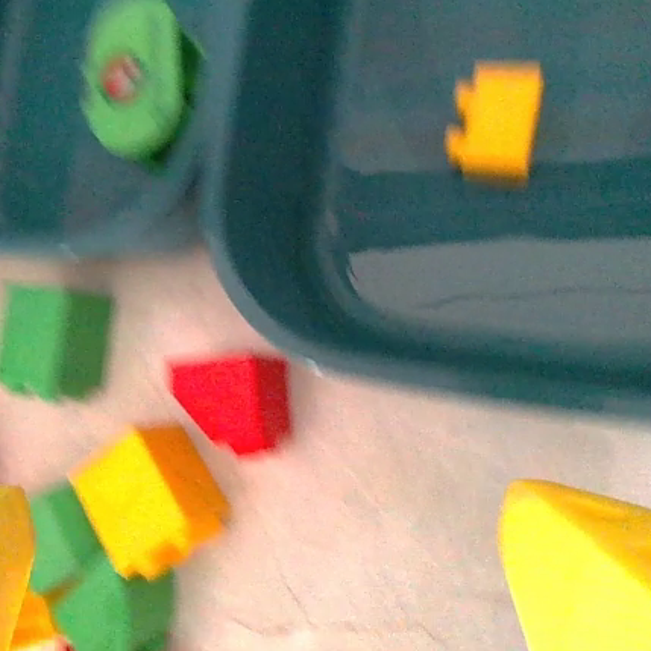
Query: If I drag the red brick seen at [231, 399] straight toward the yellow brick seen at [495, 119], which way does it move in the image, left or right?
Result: right
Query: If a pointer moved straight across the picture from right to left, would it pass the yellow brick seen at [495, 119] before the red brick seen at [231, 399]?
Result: yes
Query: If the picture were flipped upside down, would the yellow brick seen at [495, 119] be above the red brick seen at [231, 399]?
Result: no
